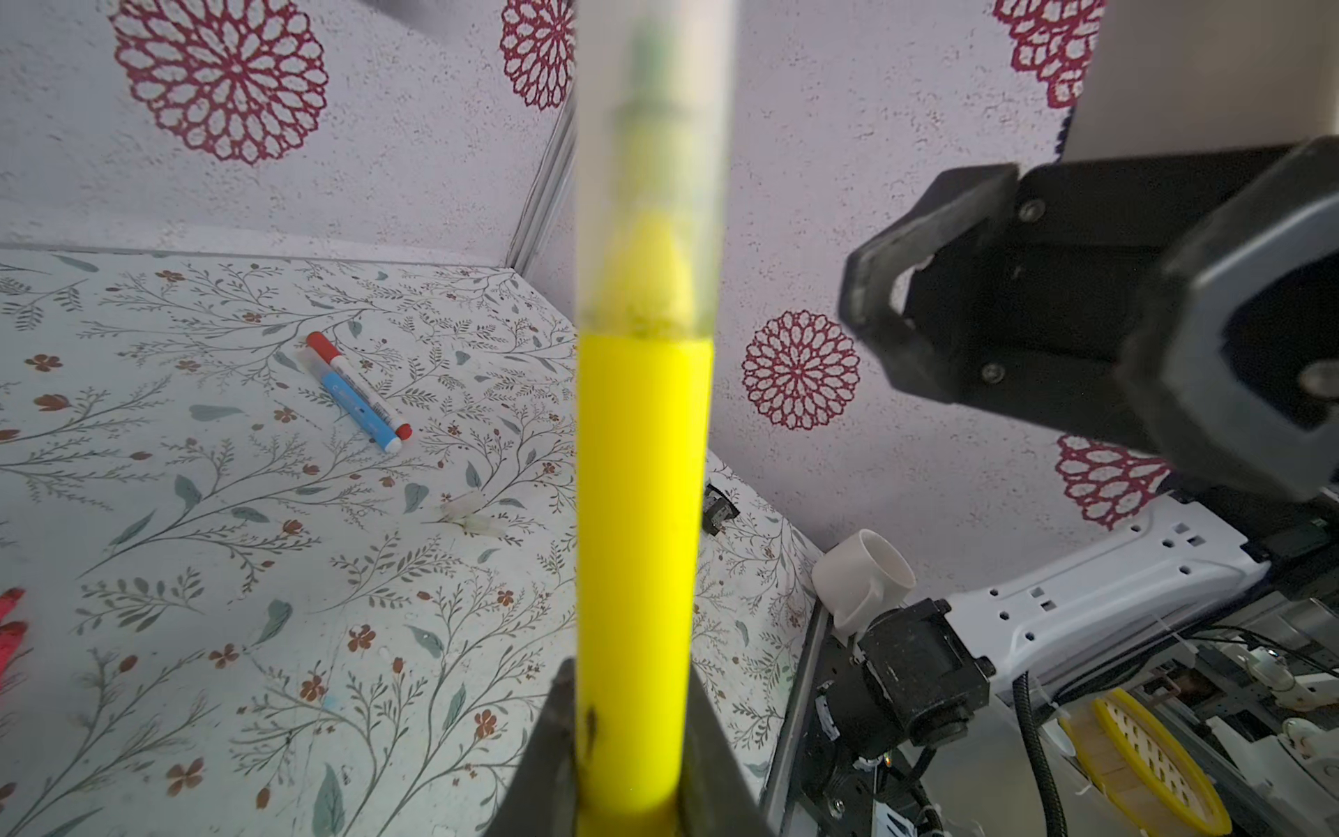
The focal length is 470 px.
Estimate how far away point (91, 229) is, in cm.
44.3
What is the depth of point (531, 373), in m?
0.641
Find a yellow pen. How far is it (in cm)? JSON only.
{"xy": [653, 50], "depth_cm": 4.0}
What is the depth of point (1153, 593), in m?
0.340
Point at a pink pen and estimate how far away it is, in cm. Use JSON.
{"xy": [323, 347], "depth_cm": 45.8}
